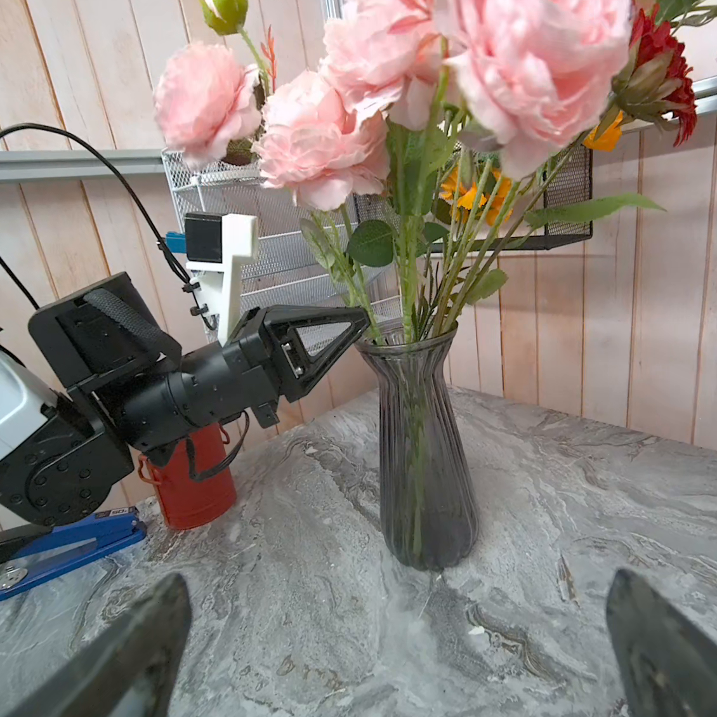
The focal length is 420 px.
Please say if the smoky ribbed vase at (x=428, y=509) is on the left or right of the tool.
right
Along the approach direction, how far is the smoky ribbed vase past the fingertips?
23.0 cm
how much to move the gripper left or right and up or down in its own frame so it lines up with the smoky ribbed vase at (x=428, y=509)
right: 2.2 cm and down: 20.7 cm
